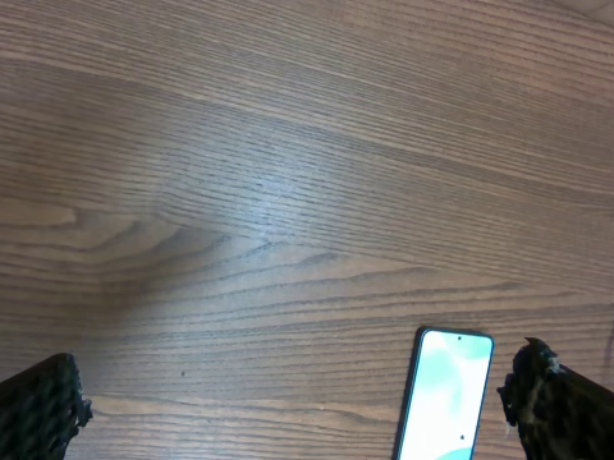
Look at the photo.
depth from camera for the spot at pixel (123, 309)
27.4 centimetres.

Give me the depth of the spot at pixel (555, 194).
39.8 centimetres.

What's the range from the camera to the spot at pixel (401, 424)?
35.4 centimetres.

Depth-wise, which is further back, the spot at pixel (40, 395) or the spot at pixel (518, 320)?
The spot at pixel (518, 320).

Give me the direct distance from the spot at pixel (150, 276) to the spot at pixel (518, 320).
32.7 centimetres.

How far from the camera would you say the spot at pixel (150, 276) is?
27.9 centimetres.

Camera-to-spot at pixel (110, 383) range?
27.4 centimetres.

